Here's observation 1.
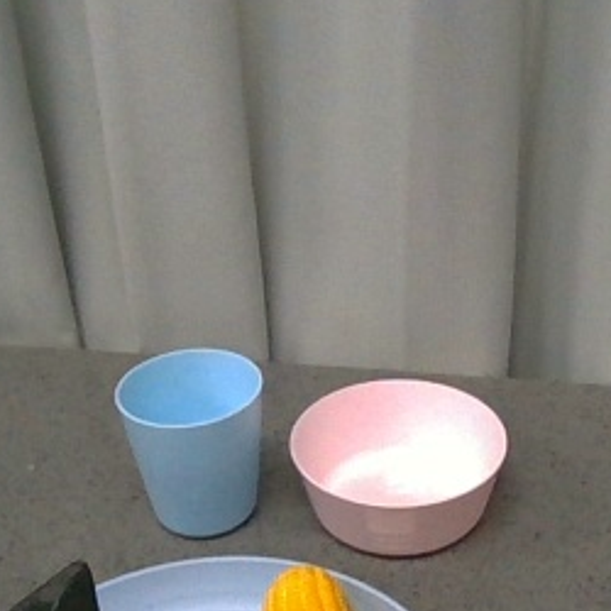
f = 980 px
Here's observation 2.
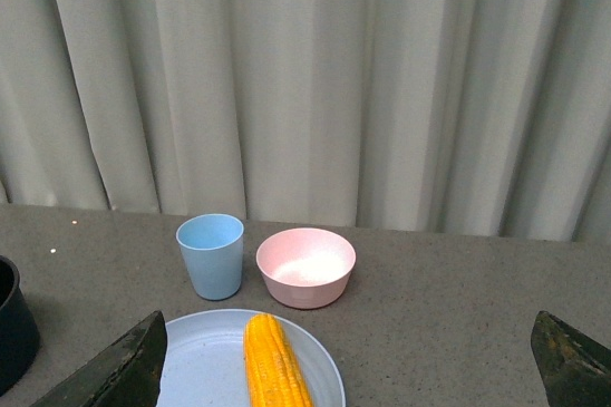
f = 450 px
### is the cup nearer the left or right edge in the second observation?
Left.

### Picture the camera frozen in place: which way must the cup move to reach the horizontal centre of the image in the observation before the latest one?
Right.

